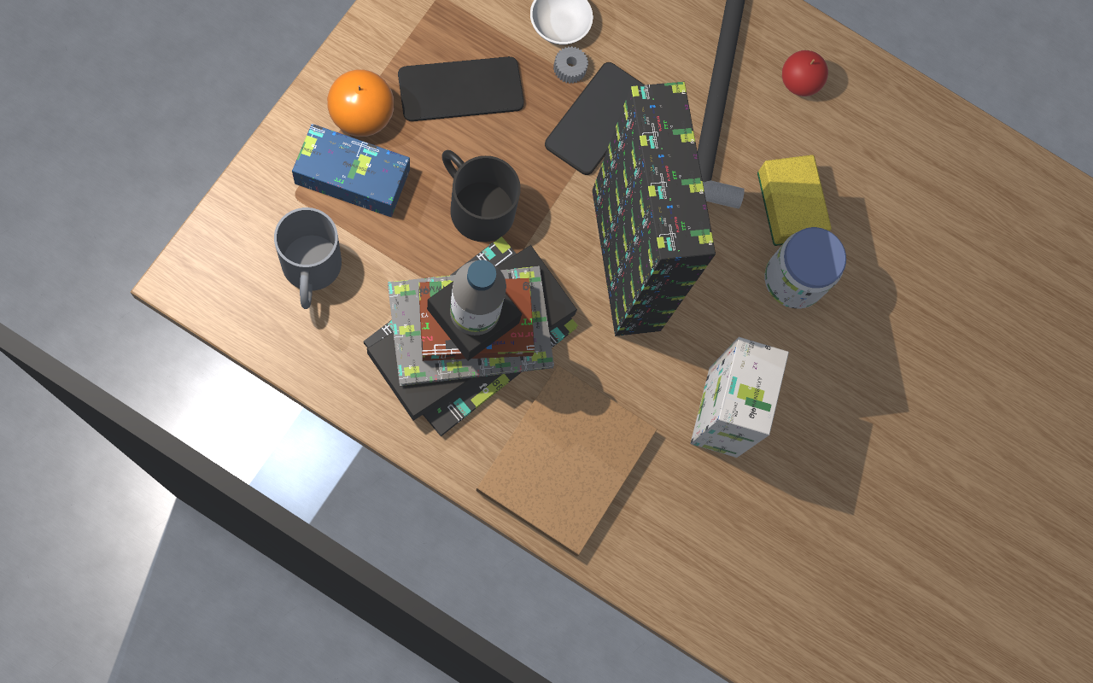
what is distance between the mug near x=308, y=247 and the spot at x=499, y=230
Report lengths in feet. Around 0.8 ft.
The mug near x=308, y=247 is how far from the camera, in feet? Around 5.3 ft.
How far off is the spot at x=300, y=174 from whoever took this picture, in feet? Around 5.3 ft.
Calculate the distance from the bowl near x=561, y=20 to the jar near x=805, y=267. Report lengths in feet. Around 1.6 ft.
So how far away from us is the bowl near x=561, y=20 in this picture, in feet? Around 5.7 ft.
